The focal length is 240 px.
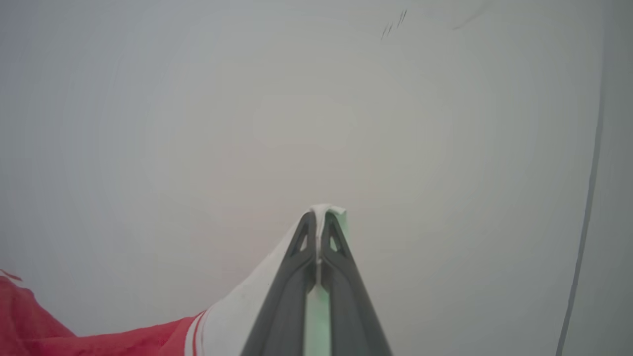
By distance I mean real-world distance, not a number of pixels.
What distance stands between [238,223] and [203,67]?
0.877ft

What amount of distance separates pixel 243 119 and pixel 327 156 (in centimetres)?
15.2

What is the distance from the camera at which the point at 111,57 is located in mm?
415

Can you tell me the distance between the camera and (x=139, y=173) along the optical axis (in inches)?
17.32

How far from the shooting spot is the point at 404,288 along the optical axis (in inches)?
15.26

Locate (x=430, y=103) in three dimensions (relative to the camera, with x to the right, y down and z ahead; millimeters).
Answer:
(161, -103, 344)

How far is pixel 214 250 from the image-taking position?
43.8cm

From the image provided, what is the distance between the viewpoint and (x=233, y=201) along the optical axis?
0.425m

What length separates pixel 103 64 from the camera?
1.366 feet

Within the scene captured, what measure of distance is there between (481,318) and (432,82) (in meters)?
0.369

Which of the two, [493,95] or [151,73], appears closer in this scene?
[493,95]

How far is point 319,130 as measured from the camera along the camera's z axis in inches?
15.35

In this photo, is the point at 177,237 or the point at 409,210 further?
the point at 177,237

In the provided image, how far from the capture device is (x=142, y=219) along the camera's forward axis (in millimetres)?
447

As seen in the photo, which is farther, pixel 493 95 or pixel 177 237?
pixel 177 237

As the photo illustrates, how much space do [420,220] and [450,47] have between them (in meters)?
0.246

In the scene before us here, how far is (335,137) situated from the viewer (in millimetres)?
387

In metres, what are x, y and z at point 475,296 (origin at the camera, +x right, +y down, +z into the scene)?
(0.249, 0.187, 0.375)

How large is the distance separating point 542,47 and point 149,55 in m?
0.603

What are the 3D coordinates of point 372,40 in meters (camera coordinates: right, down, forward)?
(0.079, -0.188, 0.338)

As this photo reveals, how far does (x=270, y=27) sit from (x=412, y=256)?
420 millimetres
